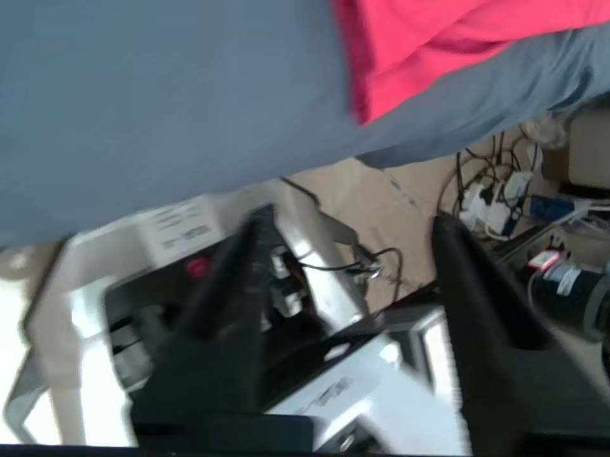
Is the spot at pixel (131, 168) nearer than 5 in to the camera or not? no
Need to know the nearer one: the spot at pixel (349, 23) or the spot at pixel (506, 105). the spot at pixel (349, 23)
is the spot at pixel (265, 136) closer than 6.2 in to the camera no
What's the length of the vector from the spot at pixel (131, 168) to the spot at pixel (349, 23) in inches? 6.2 in
Estimate the camera's range to the spot at pixel (118, 209). Answer in inches. 9.0 in
Can you estimate how far the spot at pixel (409, 64) is from the spot at pixel (381, 28) in inches? 1.7 in
